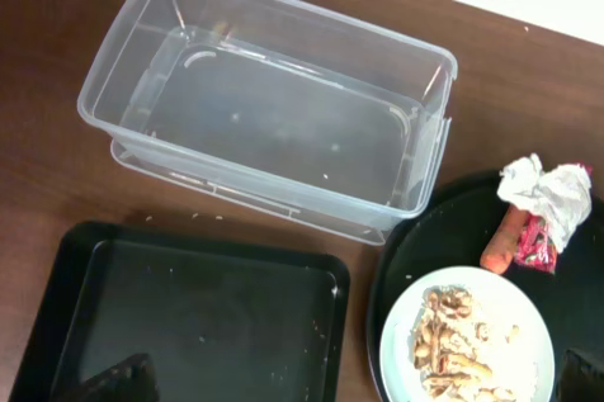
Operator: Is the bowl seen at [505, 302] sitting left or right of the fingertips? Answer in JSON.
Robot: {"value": "right"}
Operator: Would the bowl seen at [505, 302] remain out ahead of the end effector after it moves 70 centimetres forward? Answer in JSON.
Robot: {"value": false}
